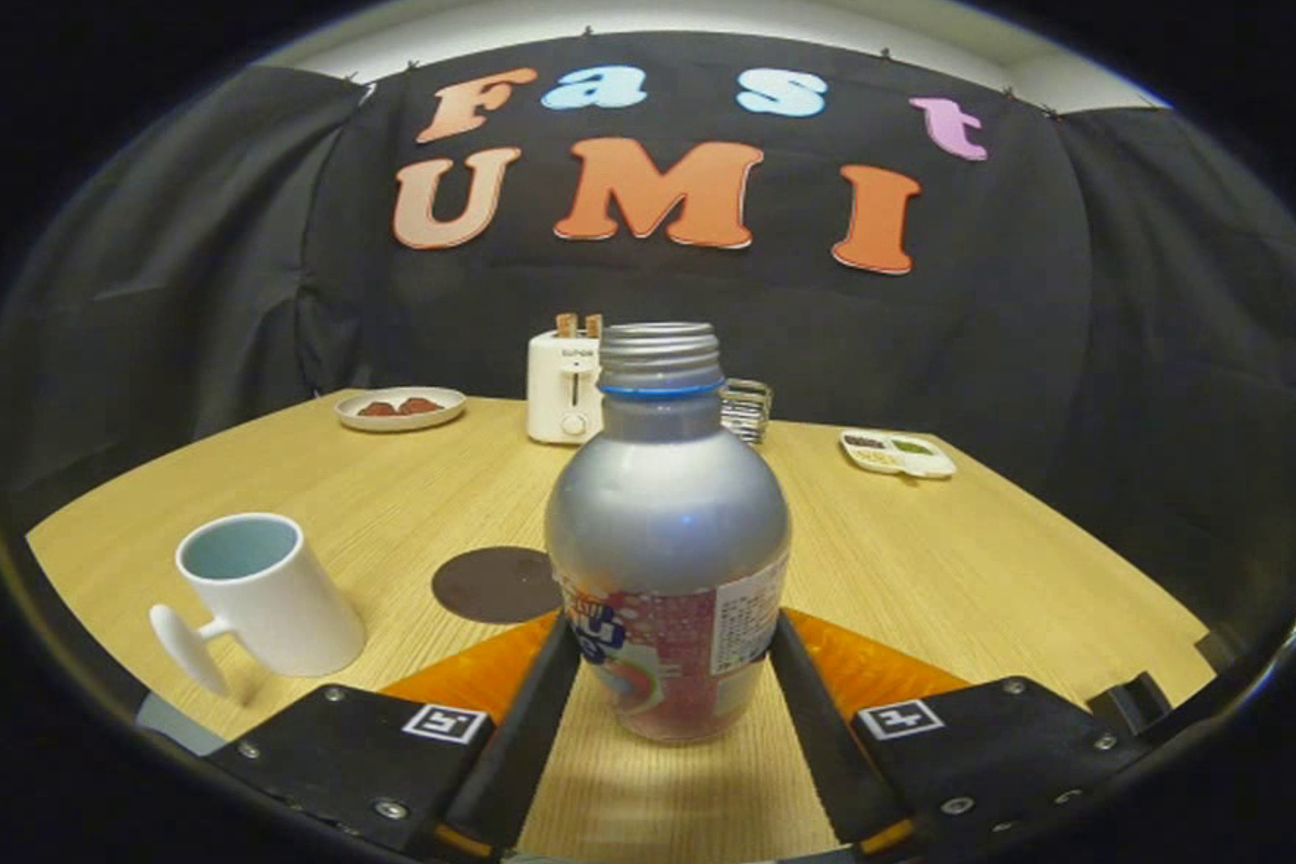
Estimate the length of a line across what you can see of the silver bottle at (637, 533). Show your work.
Real span ≈ 6.1 cm
Endpoints: (547, 533), (789, 533)
Span in pixels = 789 - 547 = 242 px
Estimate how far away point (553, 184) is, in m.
0.806
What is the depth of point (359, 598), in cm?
24.8
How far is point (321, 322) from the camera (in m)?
0.867
